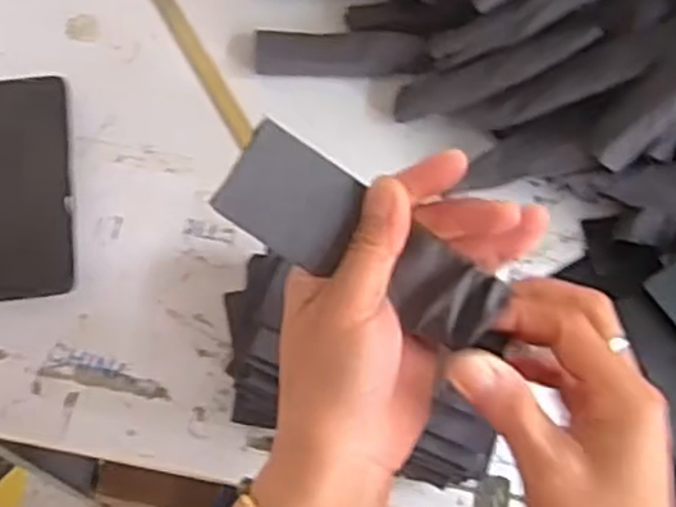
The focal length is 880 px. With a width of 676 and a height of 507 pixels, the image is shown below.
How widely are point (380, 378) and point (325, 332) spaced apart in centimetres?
3.0

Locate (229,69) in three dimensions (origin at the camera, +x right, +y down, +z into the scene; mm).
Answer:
(-81, -137, 654)

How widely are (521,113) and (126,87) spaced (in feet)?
0.94

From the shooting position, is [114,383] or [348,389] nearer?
[348,389]

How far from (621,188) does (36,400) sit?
1.332ft

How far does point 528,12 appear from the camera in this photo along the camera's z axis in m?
0.58

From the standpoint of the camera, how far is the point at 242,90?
0.65m

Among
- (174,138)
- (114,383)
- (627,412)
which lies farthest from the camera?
(174,138)

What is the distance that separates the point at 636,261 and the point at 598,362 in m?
0.26

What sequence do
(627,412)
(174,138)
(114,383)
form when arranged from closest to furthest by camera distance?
(627,412) < (114,383) < (174,138)

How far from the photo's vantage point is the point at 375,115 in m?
0.65

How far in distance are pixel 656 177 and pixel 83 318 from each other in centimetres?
38.8

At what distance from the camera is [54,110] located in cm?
60.6

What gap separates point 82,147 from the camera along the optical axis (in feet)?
2.03

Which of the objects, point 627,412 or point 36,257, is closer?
point 627,412

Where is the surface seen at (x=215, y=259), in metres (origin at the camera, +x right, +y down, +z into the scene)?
(-0.083, 0.004, 0.594)

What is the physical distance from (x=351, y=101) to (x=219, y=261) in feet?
0.52

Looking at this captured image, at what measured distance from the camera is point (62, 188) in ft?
1.93

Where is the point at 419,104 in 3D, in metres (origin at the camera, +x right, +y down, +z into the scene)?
(0.058, -0.106, 0.625)

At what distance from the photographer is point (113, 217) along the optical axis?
1.976 ft

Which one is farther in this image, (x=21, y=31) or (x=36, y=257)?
(x=21, y=31)

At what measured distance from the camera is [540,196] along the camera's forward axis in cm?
62.9

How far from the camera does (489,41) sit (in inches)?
23.37
